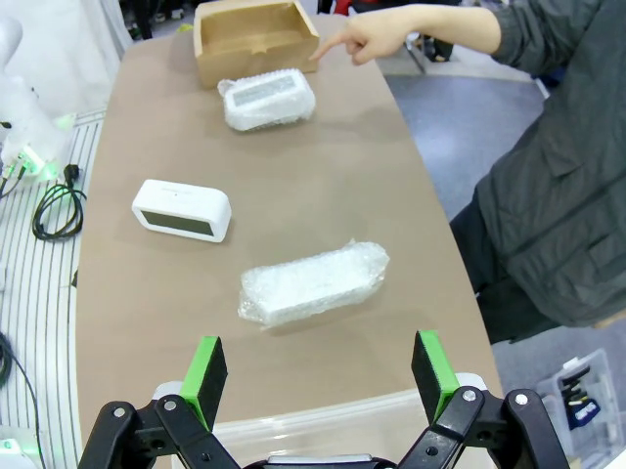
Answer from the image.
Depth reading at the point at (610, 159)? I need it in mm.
345
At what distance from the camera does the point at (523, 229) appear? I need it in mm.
539
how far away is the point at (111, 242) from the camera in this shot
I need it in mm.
504
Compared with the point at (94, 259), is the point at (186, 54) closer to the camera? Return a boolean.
false
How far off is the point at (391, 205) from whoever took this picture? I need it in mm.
551
